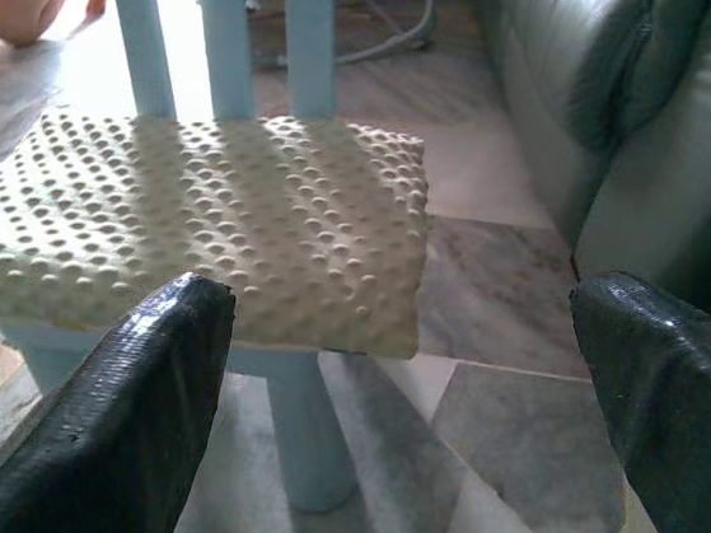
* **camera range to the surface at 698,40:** 48.6 centimeters
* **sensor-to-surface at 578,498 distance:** 62.4 centimeters
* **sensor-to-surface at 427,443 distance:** 67.7 centimeters
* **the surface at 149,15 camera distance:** 54.0 centimeters
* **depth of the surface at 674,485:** 7.3 centimeters
